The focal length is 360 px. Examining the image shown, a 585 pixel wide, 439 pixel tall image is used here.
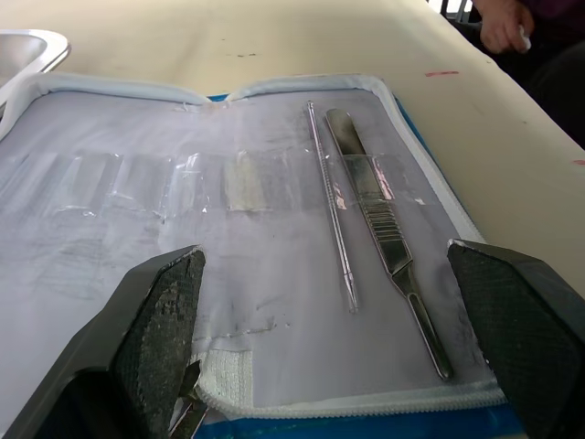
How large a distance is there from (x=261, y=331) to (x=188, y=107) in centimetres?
11.5

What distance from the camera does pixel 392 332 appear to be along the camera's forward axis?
8.7cm

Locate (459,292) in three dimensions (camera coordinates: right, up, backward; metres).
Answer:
(0.045, -0.020, -0.096)

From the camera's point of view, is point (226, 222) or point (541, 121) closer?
point (226, 222)

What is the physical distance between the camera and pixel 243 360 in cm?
8.5

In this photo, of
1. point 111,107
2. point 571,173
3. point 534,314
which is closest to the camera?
point 534,314

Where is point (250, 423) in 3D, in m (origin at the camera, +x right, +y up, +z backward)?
(-0.009, -0.043, -0.075)

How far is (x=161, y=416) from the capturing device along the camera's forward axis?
0.07 metres

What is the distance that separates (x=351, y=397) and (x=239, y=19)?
0.984 ft

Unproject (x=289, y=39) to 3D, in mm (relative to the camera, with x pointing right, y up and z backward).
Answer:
(-3, 126, -250)

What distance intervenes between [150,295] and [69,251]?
5.5 cm

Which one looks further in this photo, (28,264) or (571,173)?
(571,173)

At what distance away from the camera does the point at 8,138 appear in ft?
0.49

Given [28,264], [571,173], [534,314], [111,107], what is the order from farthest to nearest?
1. [111,107]
2. [571,173]
3. [28,264]
4. [534,314]

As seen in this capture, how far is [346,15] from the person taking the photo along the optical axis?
0.29 metres

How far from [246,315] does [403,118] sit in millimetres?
115

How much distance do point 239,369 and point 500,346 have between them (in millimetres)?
57

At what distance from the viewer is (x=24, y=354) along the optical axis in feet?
0.27

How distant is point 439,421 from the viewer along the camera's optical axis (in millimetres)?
74

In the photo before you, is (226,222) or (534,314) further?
(226,222)

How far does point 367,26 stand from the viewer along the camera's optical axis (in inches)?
10.50

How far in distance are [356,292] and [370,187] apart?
0.04 meters

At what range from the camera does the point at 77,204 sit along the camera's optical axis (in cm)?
11.8
